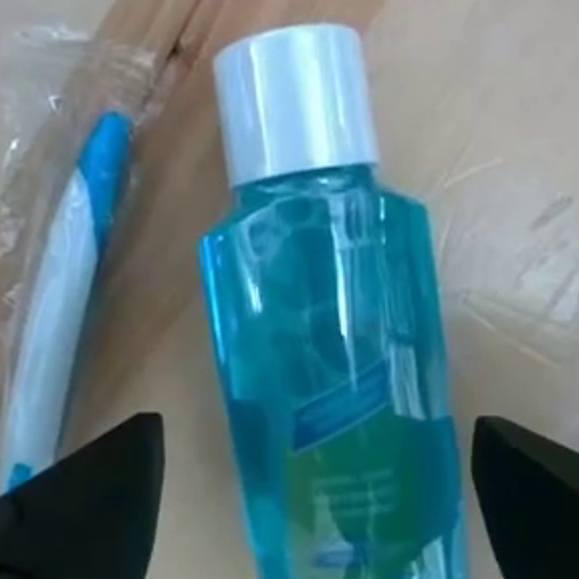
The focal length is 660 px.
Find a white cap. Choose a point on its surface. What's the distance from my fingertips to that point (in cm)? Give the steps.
Where the fingertips would meet: at (321, 441), depth ≈ 10.9 cm
White cap: at (297, 105), depth ≈ 8.9 cm
Forward = object depth − fingertip depth = 8.9 − 10.9 = -2.0 cm
Right of the fingertips ≈ -0.5 cm
Down from the fingertips ≈ -4.9 cm
Distance = √(forward² + right² + down²) = √((-2.0)² + (-0.5)² + (-4.9)²) = 5.3 cm
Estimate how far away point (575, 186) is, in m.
0.11
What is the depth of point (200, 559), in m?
0.12
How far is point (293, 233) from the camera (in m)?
0.09
